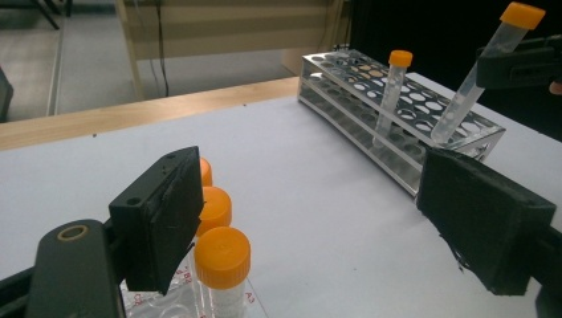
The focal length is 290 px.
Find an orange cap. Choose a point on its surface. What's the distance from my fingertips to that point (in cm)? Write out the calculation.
Where the fingertips would meet: at (306, 164), depth ≈ 11.2 cm
Orange cap: at (223, 244), depth ≈ 10.7 cm
Forward = object depth - fingertip depth = 10.7 - 11.2 = -0.5 cm
Right of the fingertips ≈ -3.1 cm
Down from the fingertips ≈ 3.0 cm
Total distance = √(forward² + right² + down²) = √((-0.5)² + (-3.1)² + 3.0²) = 4.3 cm
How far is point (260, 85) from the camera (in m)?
0.539
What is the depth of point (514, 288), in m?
0.068
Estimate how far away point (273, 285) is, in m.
0.221
